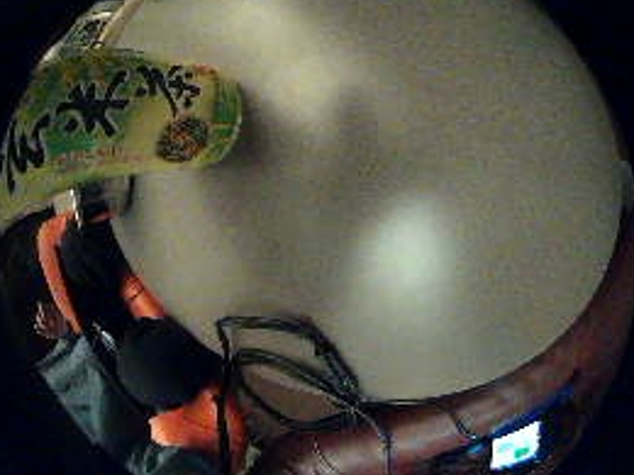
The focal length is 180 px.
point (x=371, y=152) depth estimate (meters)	0.075
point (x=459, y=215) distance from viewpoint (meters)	0.068
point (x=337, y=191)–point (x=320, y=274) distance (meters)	0.046
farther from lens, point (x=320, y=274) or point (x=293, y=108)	point (x=320, y=274)
